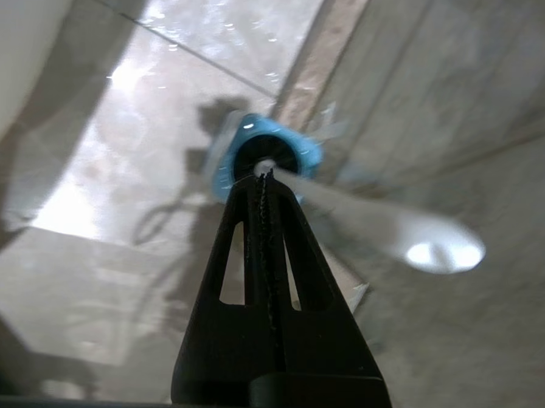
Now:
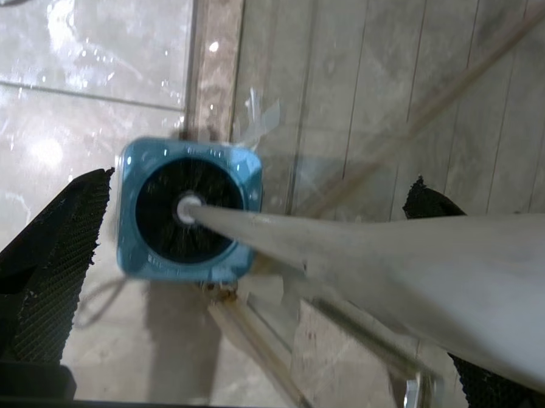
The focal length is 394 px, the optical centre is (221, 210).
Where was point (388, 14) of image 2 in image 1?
[456, 79]
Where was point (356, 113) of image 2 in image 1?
[400, 145]
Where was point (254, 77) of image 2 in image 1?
[337, 92]
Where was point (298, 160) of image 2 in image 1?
[345, 164]
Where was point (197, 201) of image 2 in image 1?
[271, 164]
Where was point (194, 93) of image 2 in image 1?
[289, 89]
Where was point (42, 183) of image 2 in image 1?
[160, 113]
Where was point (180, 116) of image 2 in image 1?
[272, 101]
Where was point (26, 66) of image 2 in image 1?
[180, 29]
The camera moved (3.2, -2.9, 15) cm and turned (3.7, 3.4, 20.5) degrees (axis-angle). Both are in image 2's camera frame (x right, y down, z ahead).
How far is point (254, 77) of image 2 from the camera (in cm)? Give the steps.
In image 1: (337, 92)
Lens distortion: small
Without the rotation = (337, 92) rotated by (-3.7, -3.4, -20.5) degrees = (268, 92)
Parallax in y = 92 − 77 = 15 px
Pixels from centre = 92 − 210 = -118 px
Depth = (focal length × move down − pixels from centre × move ahead) ÷ parallax = (394 × (-2.9) − (-118) × 15) ÷ 15 = (-1142.6 − (-1770)) ÷ 15 = 627.4 ÷ 15 = 41.8 cm
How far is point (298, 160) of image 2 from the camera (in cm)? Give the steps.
In image 1: (345, 164)
Lens distortion: small
Without the rotation = (345, 164) rotated by (-3.7, -3.4, -20.5) degrees = (300, 154)
Parallax in y = 154 − 160 = -6 px, too small to triangulate
Estimated depth ≈ 45.6 cm
